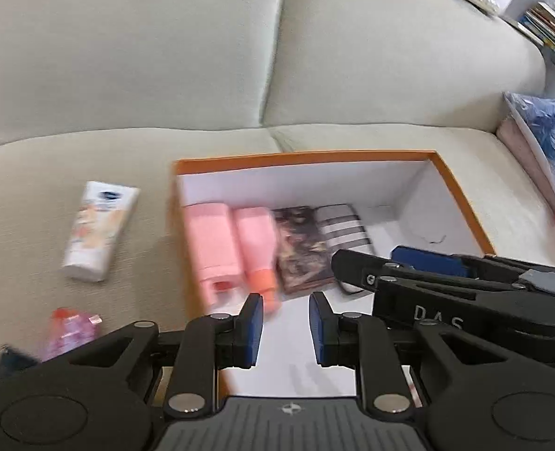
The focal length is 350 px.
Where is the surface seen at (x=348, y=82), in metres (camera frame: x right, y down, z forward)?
(0.111, -0.230, 0.511)

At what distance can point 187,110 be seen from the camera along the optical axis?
1.451 ft

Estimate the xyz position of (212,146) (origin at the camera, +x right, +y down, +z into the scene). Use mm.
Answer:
(-85, -101, 435)

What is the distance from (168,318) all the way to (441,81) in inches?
24.56

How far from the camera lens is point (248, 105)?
0.480m

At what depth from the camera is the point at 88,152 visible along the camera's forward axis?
36.3cm

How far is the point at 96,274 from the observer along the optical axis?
270mm

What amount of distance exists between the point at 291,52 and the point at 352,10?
119 mm

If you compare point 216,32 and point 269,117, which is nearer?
point 216,32

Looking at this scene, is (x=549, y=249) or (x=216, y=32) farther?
(x=549, y=249)

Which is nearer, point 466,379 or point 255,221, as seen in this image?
point 466,379

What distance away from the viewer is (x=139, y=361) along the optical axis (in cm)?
7.4

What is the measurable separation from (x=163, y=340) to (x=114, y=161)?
13.25 inches

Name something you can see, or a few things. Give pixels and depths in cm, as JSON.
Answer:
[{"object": "white tube", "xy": [100, 230], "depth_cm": 28.6}]

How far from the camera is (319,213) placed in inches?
14.48

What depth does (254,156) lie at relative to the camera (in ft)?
0.876

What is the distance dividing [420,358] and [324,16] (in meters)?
0.488

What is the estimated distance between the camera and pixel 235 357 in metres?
0.093
